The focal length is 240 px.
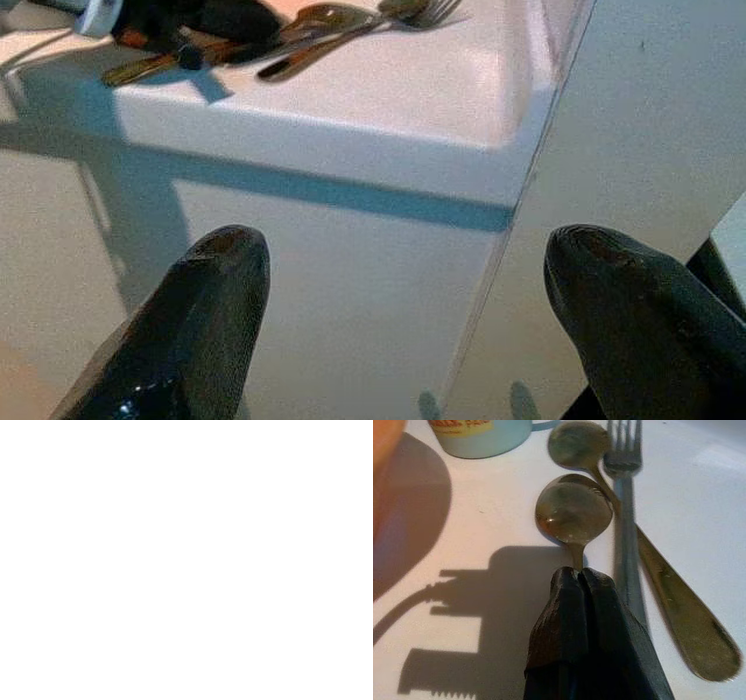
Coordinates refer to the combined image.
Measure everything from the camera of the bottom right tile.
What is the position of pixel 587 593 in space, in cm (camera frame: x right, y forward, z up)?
(0.9, 8.2, -1.2)

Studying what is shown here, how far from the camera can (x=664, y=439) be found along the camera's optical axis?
0.537 feet

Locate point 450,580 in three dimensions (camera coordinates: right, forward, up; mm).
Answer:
(-56, 120, -10)

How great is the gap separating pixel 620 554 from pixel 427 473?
14.7cm

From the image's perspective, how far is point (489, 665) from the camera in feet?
0.319

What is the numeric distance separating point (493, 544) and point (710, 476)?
0.135m

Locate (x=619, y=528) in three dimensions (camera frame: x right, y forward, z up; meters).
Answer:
(0.030, 0.124, 0.016)

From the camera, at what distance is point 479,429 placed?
154 mm

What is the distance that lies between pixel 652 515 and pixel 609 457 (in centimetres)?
5.2

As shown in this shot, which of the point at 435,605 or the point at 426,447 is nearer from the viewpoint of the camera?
the point at 435,605

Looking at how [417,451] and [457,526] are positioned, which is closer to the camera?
[457,526]

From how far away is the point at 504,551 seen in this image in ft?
0.410

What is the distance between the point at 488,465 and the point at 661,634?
15.2 cm

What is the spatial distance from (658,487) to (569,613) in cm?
10.8

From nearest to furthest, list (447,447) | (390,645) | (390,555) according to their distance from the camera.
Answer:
(390,645), (390,555), (447,447)

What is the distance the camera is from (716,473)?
0.473 feet

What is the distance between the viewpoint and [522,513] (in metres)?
0.138

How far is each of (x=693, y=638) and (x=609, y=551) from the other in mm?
52

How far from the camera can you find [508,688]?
0.091 m

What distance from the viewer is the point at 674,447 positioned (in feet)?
0.520

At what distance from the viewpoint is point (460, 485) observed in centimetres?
15.9

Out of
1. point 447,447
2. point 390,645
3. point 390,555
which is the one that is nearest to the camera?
point 390,645

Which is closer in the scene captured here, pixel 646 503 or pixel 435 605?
pixel 435 605
